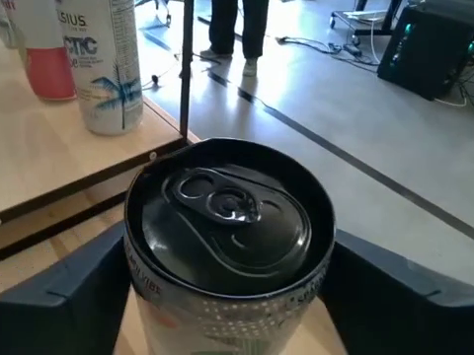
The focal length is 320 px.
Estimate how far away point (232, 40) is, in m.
2.588
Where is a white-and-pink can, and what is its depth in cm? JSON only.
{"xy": [47, 88], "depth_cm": 31.4}
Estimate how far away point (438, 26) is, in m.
2.030
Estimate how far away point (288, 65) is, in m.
2.536
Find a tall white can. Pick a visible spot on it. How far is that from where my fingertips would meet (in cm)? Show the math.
Where the fingertips would meet: at (229, 233), depth ≈ 10.9 cm
Tall white can: at (96, 20), depth ≈ 21.9 cm
Ahead = object depth - fingertip depth = 21.9 - 10.9 = 11.0 cm
Right of the fingertips ≈ -8.1 cm
Down from the fingertips ≈ -12.8 cm
Distance = √(ahead² + right² + down²) = √(11.0² + (-8.1)² + (-12.8)²) = 18.7 cm
